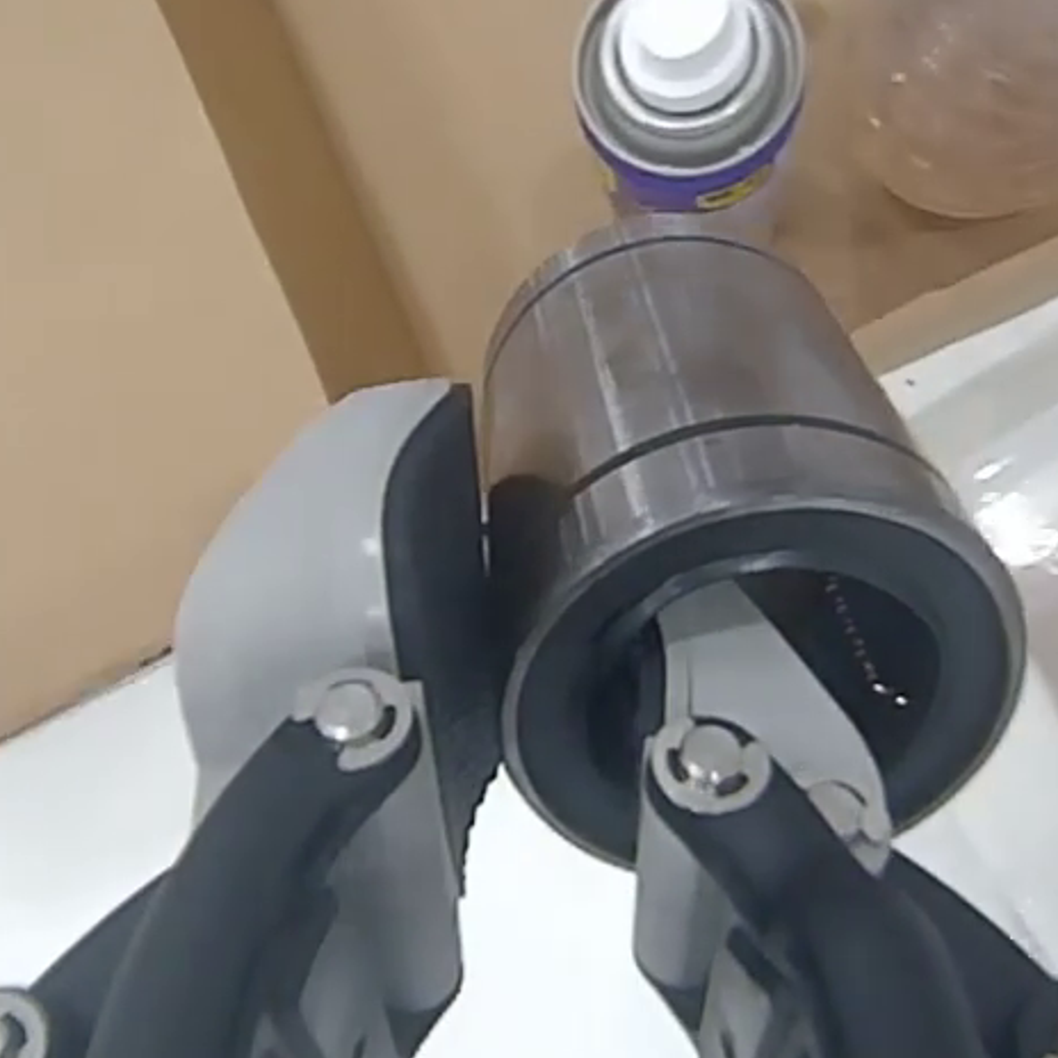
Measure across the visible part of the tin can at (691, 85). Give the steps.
True span ≈ 4.2 cm
Opposite edges: (578, 62), (799, 107)
Span in pixels = sqrt((799 - 578)^2 + (107 - 62)^2) = 226 px
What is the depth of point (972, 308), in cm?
21.9
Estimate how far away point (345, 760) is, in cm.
9.3
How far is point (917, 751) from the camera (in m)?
0.12
